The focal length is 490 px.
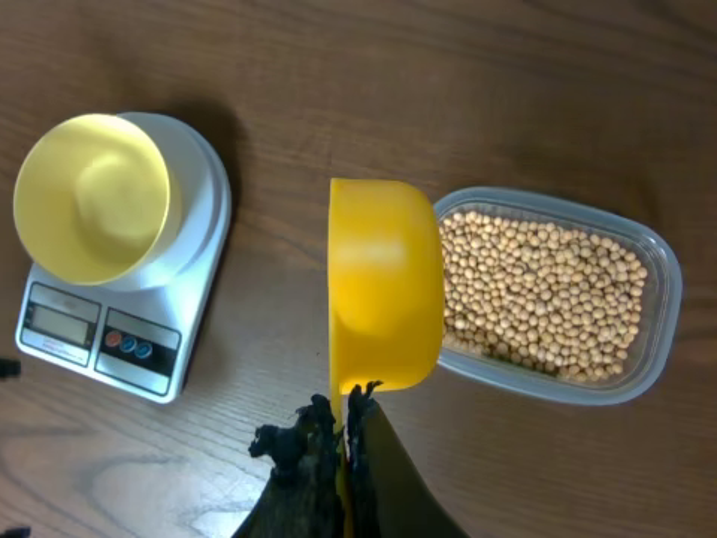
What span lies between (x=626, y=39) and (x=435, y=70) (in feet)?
0.478

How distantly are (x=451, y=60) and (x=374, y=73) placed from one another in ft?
0.205

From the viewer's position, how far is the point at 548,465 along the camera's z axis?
366 mm

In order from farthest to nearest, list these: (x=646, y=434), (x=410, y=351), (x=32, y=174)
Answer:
1. (x=646, y=434)
2. (x=32, y=174)
3. (x=410, y=351)

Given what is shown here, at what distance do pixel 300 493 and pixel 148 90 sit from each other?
431 mm

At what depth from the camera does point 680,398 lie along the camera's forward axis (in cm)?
36.2

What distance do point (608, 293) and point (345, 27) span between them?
0.941ft

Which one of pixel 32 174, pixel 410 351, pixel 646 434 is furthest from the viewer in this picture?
pixel 646 434

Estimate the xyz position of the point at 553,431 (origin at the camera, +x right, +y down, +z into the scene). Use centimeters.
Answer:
(14.3, 12.0, 36.7)

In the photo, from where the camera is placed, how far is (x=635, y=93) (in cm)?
37.9

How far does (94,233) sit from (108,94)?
0.450 feet

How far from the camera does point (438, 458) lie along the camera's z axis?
37.2cm

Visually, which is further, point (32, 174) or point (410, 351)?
point (32, 174)

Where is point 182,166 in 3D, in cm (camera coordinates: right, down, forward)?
(-13.2, -7.7, 35.5)

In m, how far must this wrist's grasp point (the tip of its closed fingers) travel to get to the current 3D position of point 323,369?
0.293

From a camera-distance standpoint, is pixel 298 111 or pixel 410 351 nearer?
pixel 410 351

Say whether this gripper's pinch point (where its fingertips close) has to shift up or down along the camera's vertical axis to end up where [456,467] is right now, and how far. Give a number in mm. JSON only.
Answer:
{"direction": "down", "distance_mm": 115}

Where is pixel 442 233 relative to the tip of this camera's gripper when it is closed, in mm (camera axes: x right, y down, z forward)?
(63, -58, 239)

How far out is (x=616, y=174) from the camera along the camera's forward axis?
37.6 cm

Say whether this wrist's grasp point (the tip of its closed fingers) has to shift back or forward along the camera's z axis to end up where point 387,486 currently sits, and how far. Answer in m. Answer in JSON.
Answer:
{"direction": "back", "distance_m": 0.029}

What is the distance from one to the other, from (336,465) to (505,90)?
1.234 ft

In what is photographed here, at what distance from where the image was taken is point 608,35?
1.261ft

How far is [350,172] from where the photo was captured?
39.2 cm

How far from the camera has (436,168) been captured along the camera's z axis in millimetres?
387

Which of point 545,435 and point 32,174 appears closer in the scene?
point 32,174

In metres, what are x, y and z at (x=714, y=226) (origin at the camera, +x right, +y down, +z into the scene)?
(0.259, -0.031, 0.368)

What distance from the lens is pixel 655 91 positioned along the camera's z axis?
0.378 m
